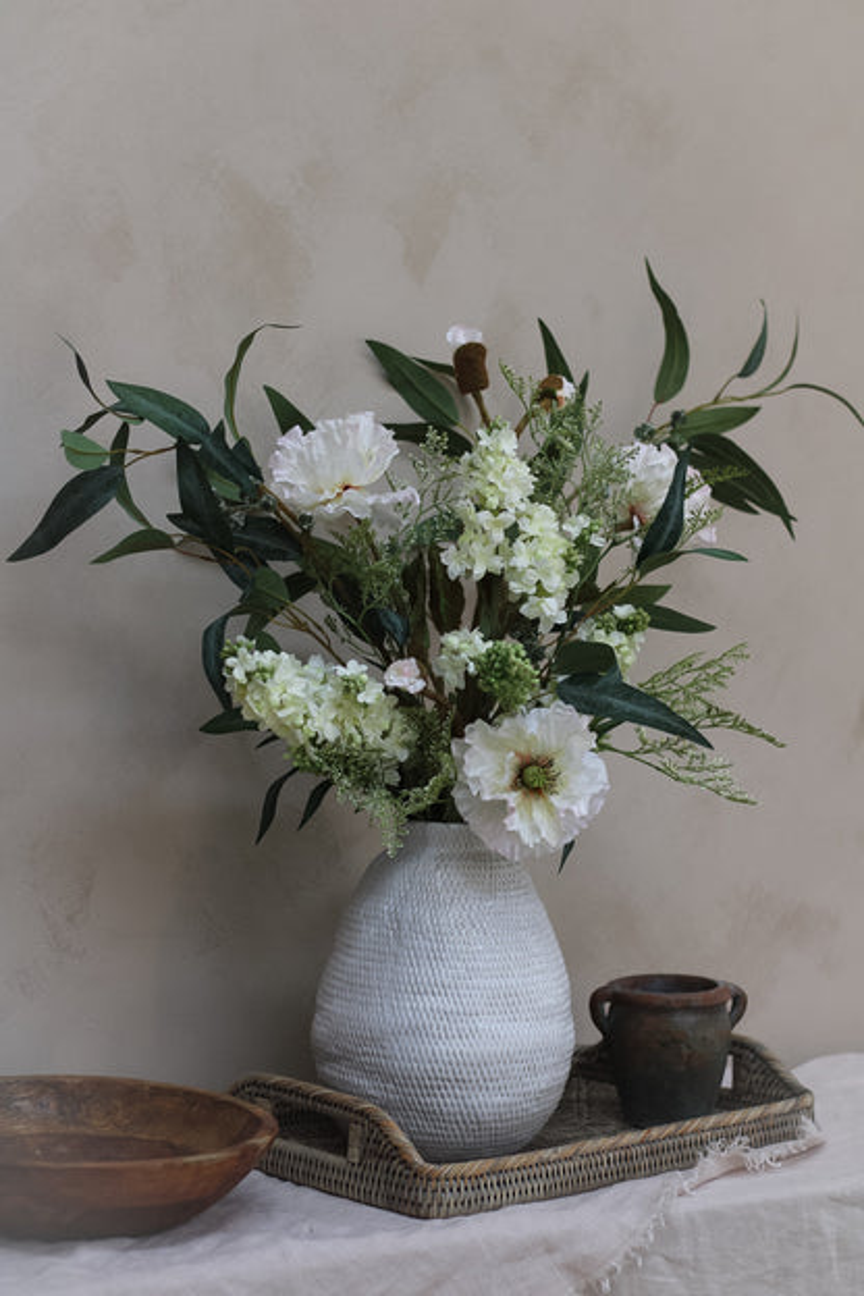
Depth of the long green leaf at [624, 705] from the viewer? Approximately 1.65 m.
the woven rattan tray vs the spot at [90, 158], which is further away The spot at [90, 158].
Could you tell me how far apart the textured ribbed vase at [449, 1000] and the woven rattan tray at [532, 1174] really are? Approximately 0.15 m.
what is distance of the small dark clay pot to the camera Approximately 1.73 m.
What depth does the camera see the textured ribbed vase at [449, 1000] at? Approximately 1.61 m.
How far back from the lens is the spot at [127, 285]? Approximately 1.86 m.
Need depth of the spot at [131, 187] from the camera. Approximately 1.86 m.
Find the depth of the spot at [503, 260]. Approximately 2.05 m.
